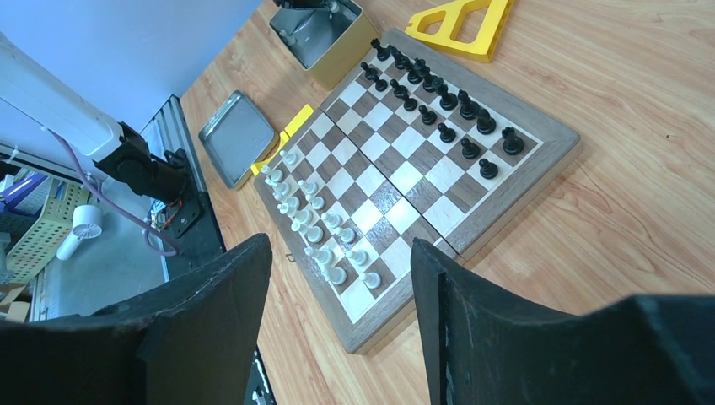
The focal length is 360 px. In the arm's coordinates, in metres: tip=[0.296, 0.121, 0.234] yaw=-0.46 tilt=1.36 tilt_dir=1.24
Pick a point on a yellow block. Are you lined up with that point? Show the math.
Yellow block: pixel (448, 34)
Going straight down, the gripper lands at: (472, 313)
Offset right in the image ≈ 0.020 m (measured parallel to the ground, though from here the point appears left of the landing spot)
Offset up in the image ≈ 0.318 m
Image right, in the arm's axes = (cos(yaw), sin(yaw)) = (cos(-0.46), sin(-0.46)) = (0.896, -0.444)
Image up, in the arm's axes = (-sin(yaw), cos(yaw)) = (0.444, 0.896)
Move = offset right × image right + offset up × image up = 0.020 × (0.896, -0.444) + 0.318 × (0.444, 0.896) = (0.159, 0.276) m
Target = tip + move = (0.296, 0.121) + (0.159, 0.276) = (0.455, 0.397) m
Length of the move = √(0.159² + 0.276²) = 0.319 m
Lined up (within 0.02 m)? 0.319 ≥ 0.02, so no
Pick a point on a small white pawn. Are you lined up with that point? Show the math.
Small white pawn: pixel (371, 278)
Going straight down, the gripper lands at: (472, 313)
Offset right in the image ≈ -0.087 m
Offset up in the image ≈ 0.035 m
Image right, in the arm's axes = (cos(yaw), sin(yaw)) = (cos(-0.46), sin(-0.46)) = (0.896, -0.444)
Image up, in the arm's axes = (-sin(yaw), cos(yaw)) = (0.444, 0.896)
Move = offset right × image right + offset up × image up = -0.087 × (0.896, -0.444) + 0.035 × (0.444, 0.896) = (-0.062, 0.070) m
Target = tip + move = (0.296, 0.121) + (-0.062, 0.070) = (0.234, 0.191) m
Length of the move = √((-0.062)² + 0.070²) = 0.094 m
Lined up (within 0.02 m)? 0.094 ≥ 0.02, so no
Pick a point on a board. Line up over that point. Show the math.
Board: pixel (379, 162)
Going straight down, the gripper lands at: (472, 313)
Offset right in the image ≈ -0.075 m
Offset up in the image ≈ 0.166 m
Image right, in the arm's axes = (cos(yaw), sin(yaw)) = (cos(-0.46), sin(-0.46)) = (0.896, -0.444)
Image up, in the arm's axes = (-sin(yaw), cos(yaw)) = (0.444, 0.896)
Move = offset right × image right + offset up × image up = -0.075 × (0.896, -0.444) + 0.166 × (0.444, 0.896) = (0.007, 0.182) m
Target = tip + move = (0.296, 0.121) + (0.007, 0.182) = (0.303, 0.303) m
Length of the move = √(0.007² + 0.182²) = 0.182 m
Lined up before moving (within 0.02 m)? 0.182 ≥ 0.02, so no
